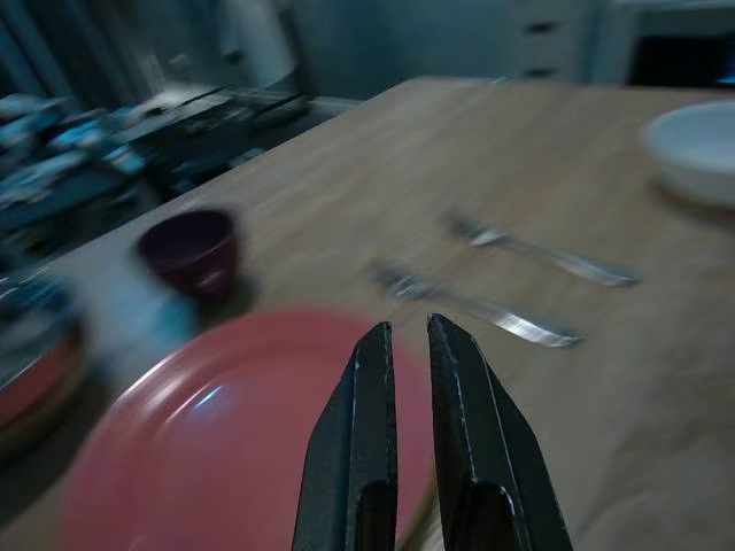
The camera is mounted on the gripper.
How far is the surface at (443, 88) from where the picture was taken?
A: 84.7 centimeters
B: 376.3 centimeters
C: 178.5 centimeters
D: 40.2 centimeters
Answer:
A: 84.7 centimeters
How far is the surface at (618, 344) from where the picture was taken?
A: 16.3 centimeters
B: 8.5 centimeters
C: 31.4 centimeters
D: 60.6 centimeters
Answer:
C: 31.4 centimeters
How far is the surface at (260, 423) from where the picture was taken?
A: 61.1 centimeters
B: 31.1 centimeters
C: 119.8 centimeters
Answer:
B: 31.1 centimeters
